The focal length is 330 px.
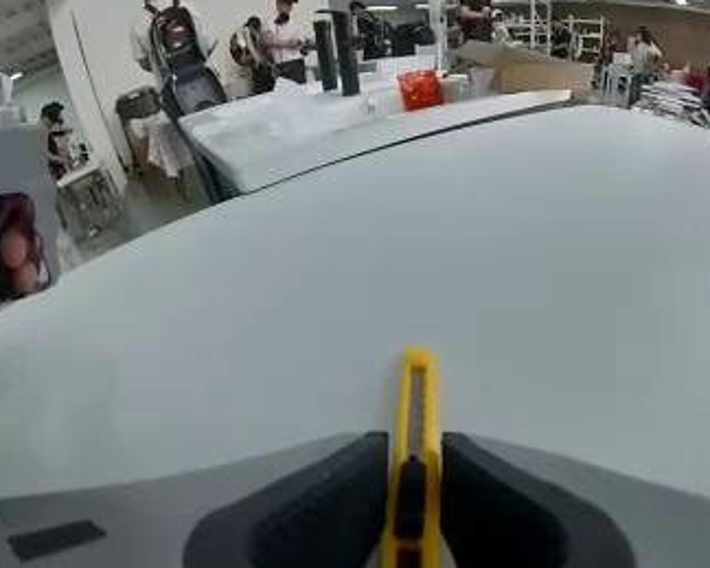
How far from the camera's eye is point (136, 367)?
18.6 cm

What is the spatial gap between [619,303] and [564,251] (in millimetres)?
59

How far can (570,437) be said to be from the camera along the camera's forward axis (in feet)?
0.37

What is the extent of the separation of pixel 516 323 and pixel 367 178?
0.24 m

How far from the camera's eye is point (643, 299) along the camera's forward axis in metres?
0.16

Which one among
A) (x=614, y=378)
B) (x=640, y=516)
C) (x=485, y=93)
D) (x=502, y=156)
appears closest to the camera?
(x=640, y=516)

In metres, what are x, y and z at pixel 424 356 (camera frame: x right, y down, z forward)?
(0.032, 0.035, 0.152)

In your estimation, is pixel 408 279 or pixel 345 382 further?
pixel 408 279

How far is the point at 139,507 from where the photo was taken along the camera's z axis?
12.0 cm

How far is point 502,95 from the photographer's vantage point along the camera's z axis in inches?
20.99

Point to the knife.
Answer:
(410, 476)

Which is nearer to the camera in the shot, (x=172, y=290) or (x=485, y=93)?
(x=172, y=290)

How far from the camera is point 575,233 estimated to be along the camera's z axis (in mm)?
221

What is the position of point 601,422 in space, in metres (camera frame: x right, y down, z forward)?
(0.105, 0.062, 0.113)

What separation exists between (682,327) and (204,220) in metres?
0.41

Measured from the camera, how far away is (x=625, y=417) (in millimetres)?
111

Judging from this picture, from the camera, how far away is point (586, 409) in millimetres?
120

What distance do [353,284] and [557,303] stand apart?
128 millimetres
